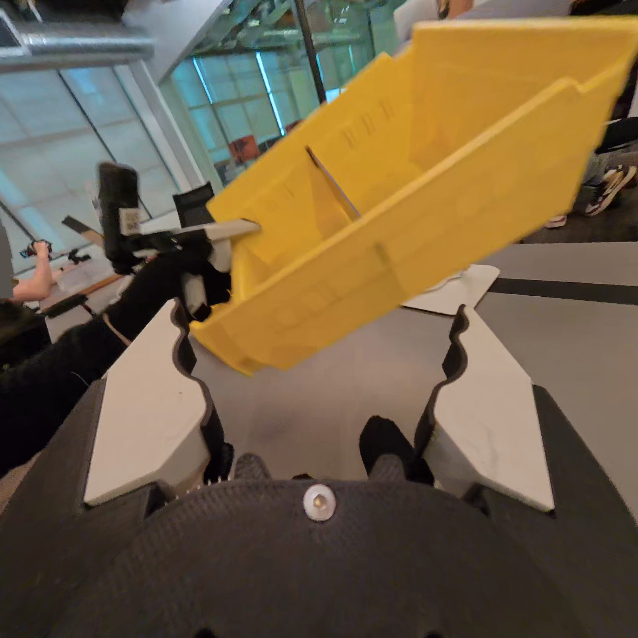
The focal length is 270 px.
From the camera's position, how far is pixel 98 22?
3.448 m

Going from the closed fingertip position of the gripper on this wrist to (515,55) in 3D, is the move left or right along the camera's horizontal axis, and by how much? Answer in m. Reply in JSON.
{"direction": "right", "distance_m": 0.123}

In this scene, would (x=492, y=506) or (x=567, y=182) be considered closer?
(x=492, y=506)

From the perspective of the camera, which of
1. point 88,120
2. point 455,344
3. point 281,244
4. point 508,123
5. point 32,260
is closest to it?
point 455,344

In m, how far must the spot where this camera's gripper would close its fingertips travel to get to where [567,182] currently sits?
0.171

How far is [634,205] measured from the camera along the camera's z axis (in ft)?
5.887

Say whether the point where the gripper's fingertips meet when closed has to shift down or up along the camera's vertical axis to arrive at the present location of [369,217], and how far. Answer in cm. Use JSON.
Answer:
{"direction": "up", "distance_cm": 4.1}

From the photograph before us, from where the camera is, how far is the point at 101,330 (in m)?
0.309

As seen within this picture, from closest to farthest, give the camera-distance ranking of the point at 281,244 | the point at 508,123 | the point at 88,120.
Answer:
the point at 508,123 < the point at 281,244 < the point at 88,120

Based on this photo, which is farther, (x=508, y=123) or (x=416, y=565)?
(x=508, y=123)

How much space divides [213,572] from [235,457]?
1.126 ft

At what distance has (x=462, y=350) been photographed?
93 mm

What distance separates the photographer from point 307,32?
149.0 centimetres

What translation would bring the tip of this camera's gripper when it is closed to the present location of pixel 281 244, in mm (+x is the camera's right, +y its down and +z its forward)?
(-51, -86, 209)

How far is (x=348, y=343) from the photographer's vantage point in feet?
1.498

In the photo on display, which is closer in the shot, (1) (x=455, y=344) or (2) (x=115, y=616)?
(2) (x=115, y=616)

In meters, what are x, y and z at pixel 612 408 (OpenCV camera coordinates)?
(0.281, 0.085, 0.256)

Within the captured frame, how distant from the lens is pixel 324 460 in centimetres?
30.3

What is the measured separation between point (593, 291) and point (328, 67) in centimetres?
596.3

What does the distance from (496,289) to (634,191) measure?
262.5cm

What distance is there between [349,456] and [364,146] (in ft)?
1.152

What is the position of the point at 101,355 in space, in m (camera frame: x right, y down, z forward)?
(-0.251, 0.042, 0.308)

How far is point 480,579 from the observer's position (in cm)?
4.1

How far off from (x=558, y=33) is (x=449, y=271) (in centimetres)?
13.3

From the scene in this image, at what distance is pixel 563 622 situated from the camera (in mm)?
38

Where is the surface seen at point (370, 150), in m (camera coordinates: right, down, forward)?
(0.060, -0.195, 0.310)

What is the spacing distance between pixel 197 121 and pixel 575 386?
6.140m
